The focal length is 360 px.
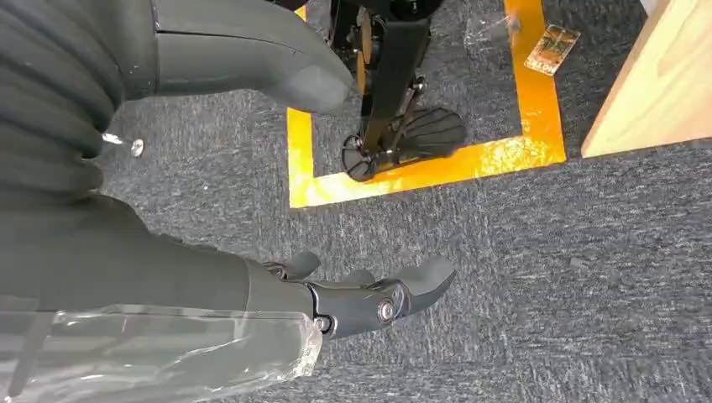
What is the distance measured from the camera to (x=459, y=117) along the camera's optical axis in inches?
26.40

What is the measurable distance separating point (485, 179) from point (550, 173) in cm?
10.3

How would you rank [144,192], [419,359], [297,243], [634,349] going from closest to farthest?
[634,349] → [419,359] → [297,243] → [144,192]

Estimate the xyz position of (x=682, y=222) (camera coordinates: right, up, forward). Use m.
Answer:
(0.475, -0.026, 0.524)

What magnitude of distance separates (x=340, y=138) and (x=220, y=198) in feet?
1.112

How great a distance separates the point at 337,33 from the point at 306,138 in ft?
0.753

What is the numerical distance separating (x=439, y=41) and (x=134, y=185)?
0.880m

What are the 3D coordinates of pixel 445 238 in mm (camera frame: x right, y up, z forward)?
(159, -62, 653)

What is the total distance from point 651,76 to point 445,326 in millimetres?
454

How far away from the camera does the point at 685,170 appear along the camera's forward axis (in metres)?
0.532

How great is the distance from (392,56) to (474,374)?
510 millimetres

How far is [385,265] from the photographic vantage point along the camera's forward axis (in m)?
0.689

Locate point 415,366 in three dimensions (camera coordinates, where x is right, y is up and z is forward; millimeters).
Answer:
(103, -285, 634)

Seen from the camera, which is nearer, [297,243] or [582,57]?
[582,57]

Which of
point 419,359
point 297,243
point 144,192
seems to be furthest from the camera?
point 144,192

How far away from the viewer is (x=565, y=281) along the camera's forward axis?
569 mm

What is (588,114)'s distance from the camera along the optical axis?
0.597m

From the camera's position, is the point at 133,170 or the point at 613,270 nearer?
the point at 613,270

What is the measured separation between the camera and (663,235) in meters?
0.530

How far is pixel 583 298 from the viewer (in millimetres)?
556

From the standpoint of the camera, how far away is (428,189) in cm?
68.1

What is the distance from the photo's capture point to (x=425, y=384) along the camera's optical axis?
0.623m
